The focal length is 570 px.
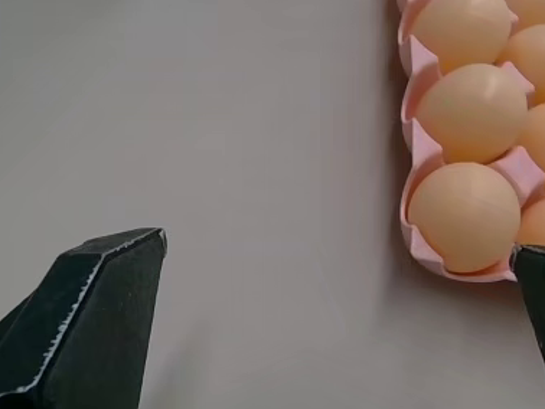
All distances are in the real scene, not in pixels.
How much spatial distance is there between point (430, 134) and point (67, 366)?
18.4 centimetres

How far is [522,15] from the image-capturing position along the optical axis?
0.898 feet

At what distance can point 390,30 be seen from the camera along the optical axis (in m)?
0.299

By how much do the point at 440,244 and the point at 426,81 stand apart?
79 millimetres

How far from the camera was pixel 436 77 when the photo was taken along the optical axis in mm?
235

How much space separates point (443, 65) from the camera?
0.802ft

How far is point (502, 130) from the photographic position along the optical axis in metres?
0.212

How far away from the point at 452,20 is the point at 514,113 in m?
0.054

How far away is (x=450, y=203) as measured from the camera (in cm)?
18.9

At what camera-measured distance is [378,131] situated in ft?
0.841

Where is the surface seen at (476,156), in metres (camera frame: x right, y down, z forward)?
(0.079, -0.019, 0.214)

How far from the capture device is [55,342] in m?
0.062

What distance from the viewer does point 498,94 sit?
21.3 centimetres

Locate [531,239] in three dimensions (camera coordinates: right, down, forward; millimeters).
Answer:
(95, 13, 203)

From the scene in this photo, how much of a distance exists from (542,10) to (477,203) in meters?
0.142

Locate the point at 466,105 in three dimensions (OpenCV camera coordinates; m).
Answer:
(0.074, -0.038, 0.214)

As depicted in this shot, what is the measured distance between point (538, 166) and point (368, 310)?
9.2cm
